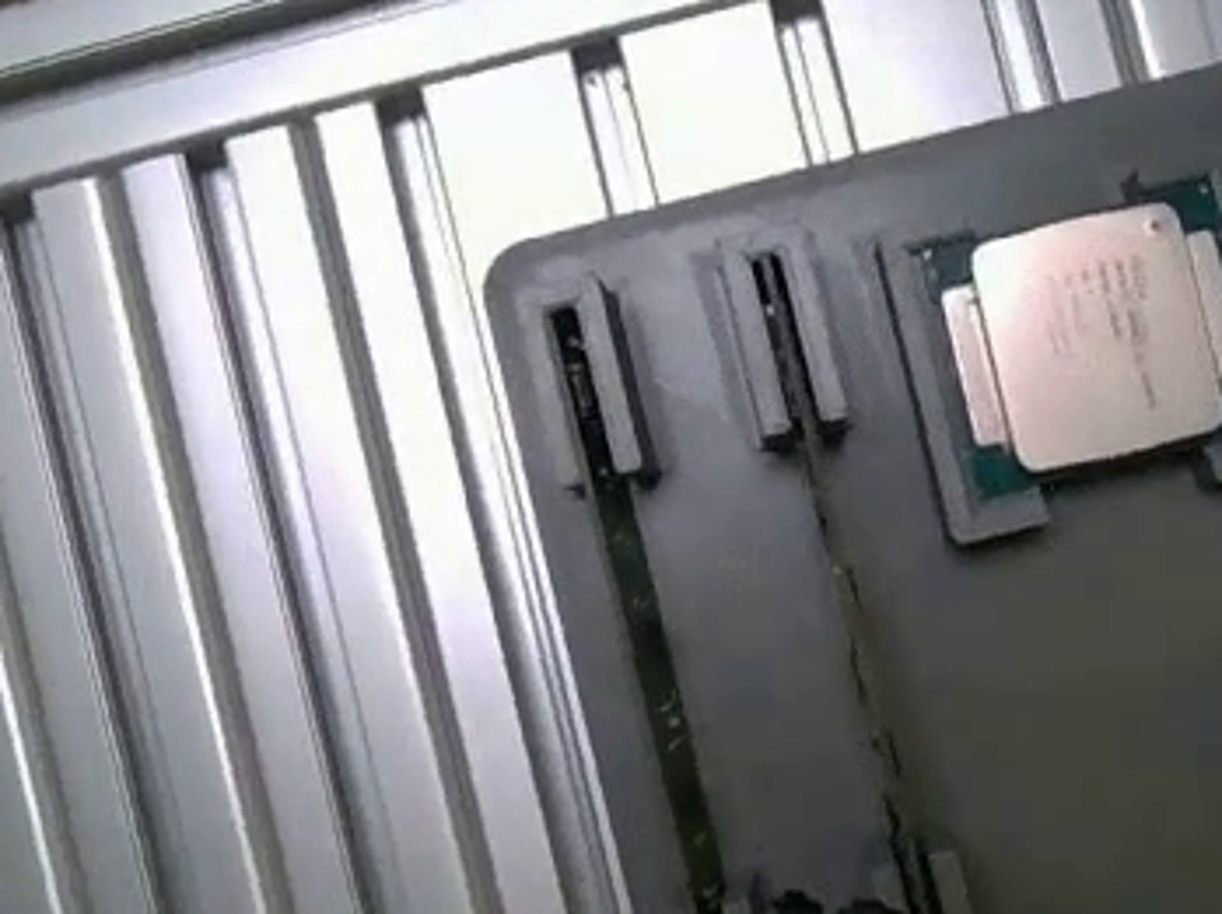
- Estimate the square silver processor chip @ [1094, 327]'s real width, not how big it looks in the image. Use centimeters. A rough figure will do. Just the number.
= 4
